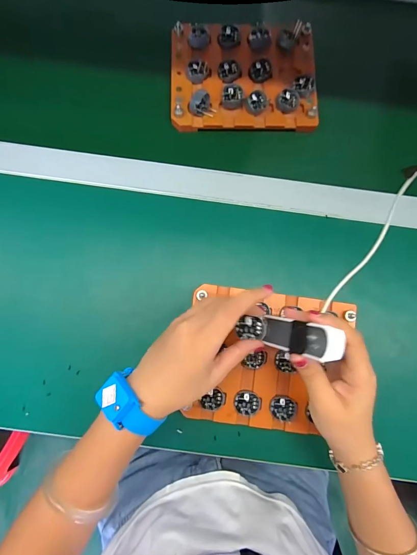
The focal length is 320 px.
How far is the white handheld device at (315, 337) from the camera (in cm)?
27.2
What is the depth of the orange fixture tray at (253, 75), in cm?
41.3
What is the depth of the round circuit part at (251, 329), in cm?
30.3
